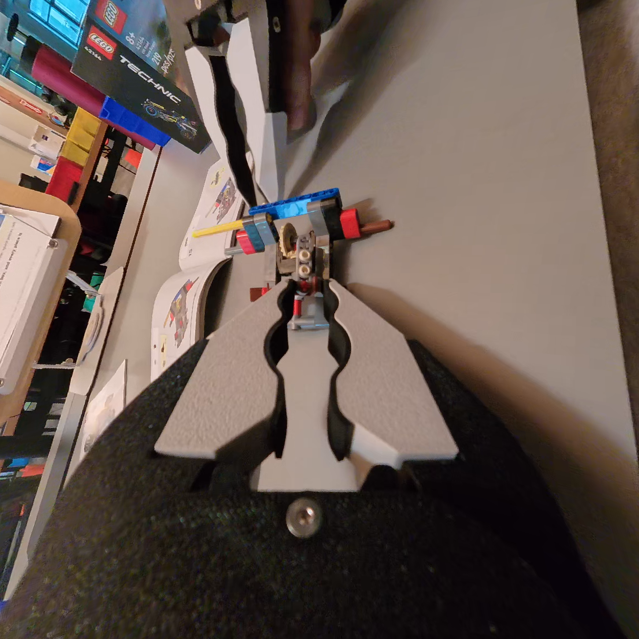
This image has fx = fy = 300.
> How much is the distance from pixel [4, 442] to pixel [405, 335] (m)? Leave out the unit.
0.952
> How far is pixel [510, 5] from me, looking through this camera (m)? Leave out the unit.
0.138
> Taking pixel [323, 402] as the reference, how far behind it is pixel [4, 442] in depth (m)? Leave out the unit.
0.495
